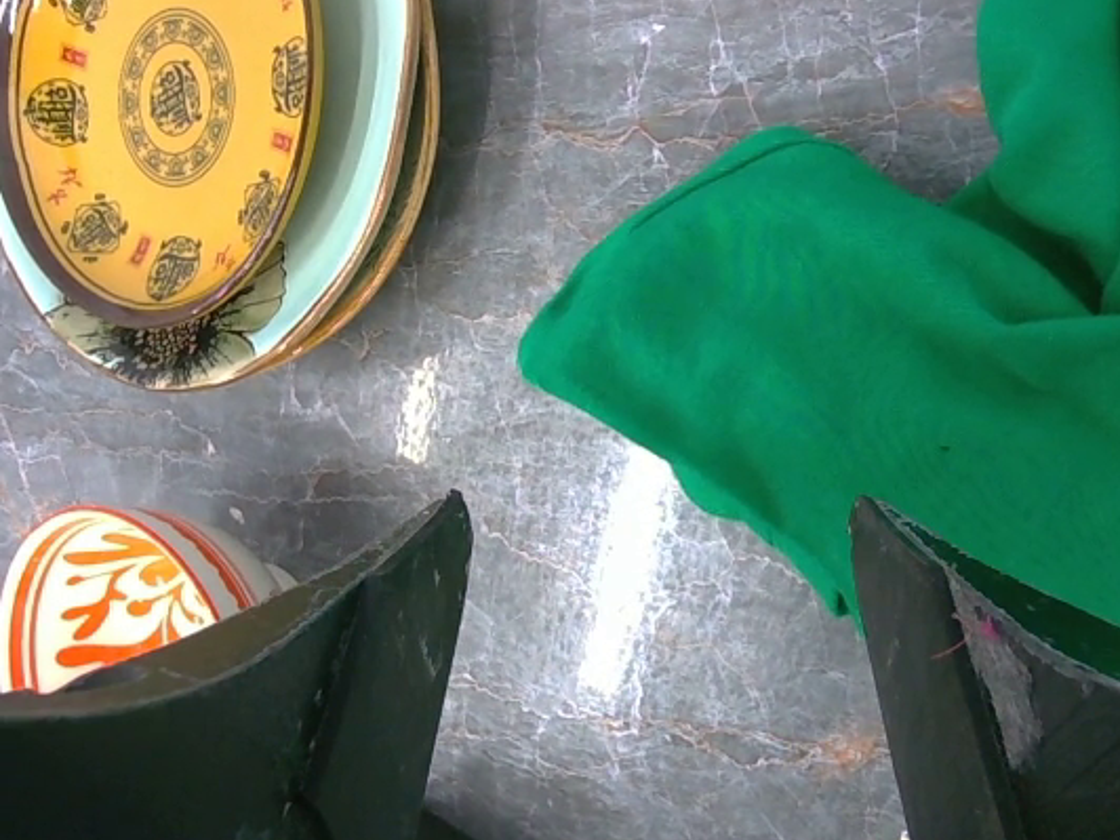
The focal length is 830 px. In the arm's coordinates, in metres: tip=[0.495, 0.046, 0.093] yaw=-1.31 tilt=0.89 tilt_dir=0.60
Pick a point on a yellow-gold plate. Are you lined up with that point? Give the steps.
Yellow-gold plate: at (161, 36)
Going straight down, the gripper lands at: (719, 494)
Offset right in the picture ≈ -0.194 m
Offset up in the picture ≈ 0.136 m
Picture right, in the arm's axes = (cos(yaw), sin(yaw)) = (cos(-1.31), sin(-1.31)) = (0.258, -0.966)
Picture up, in the arm's axes = (-sin(yaw), cos(yaw)) = (0.966, 0.258)
Move = offset right × picture right + offset up × picture up = -0.194 × (0.258, -0.966) + 0.136 × (0.966, 0.258) = (0.081, 0.222) m
Goal = tip + move = (0.495, 0.046) + (0.081, 0.222) = (0.576, 0.268) m
Length of the move = √(0.081² + 0.222²) = 0.236 m
Lined up (within 0.02 m)? 0.236 ≥ 0.02, so no
